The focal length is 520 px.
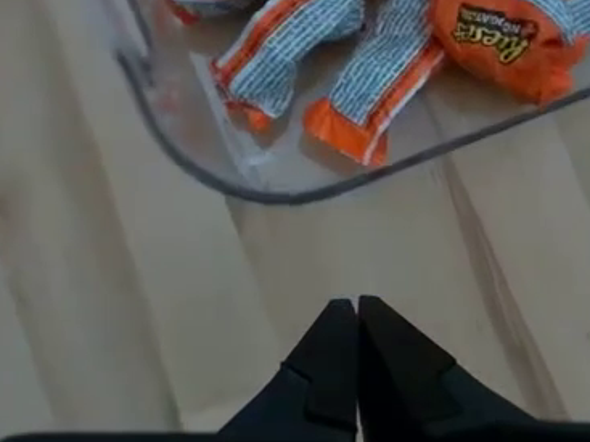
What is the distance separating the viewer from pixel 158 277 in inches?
8.15

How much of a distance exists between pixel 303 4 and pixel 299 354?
0.496 ft

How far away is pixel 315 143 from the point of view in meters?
0.213

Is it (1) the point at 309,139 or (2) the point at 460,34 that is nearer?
(2) the point at 460,34

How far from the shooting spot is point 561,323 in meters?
0.209

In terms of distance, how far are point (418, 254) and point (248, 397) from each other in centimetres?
8.9

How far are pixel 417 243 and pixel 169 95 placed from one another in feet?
0.384

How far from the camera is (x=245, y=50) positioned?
7.58 inches

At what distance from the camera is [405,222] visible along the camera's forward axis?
0.211 metres

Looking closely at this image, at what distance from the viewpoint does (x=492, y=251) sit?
0.692 feet

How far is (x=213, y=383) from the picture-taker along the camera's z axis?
20.5 cm

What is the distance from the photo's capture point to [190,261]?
20.8 centimetres

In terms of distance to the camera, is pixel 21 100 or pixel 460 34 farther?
pixel 21 100

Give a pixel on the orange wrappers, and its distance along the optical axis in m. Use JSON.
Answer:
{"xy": [420, 15], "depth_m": 0.195}

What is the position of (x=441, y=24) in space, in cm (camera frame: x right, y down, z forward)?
(5.3, -7.1, 18.9)

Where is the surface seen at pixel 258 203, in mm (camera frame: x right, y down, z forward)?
(-15, -7, 210)

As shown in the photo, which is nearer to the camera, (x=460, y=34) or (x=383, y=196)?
(x=460, y=34)

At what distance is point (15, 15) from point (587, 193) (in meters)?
0.247
